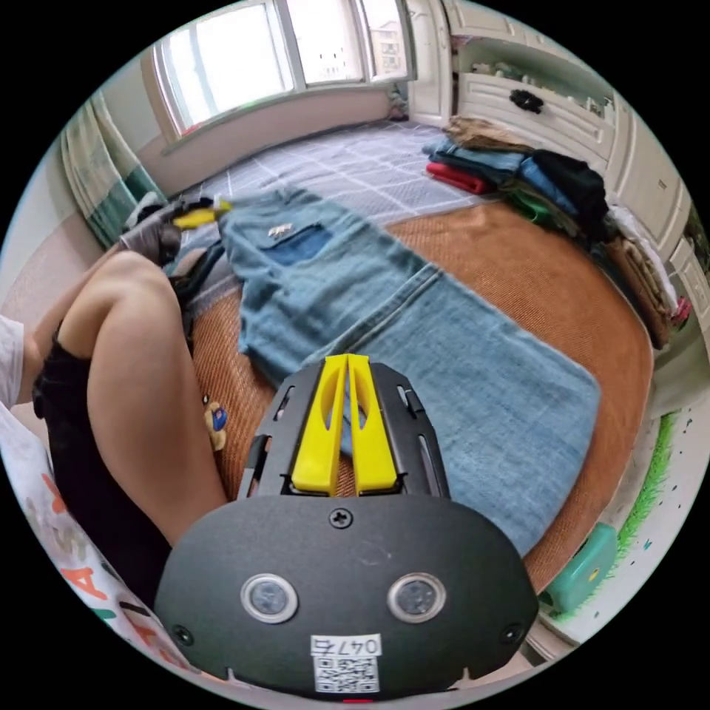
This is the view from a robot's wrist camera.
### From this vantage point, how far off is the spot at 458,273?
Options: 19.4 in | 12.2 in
12.2 in

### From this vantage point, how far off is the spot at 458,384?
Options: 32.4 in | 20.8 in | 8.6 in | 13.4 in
8.6 in

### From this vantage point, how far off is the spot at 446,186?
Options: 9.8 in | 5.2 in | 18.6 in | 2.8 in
18.6 in

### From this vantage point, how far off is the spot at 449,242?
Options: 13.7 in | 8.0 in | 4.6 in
13.7 in

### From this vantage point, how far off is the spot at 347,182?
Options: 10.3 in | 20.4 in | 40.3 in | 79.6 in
20.4 in

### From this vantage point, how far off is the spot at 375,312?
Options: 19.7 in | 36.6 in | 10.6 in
10.6 in

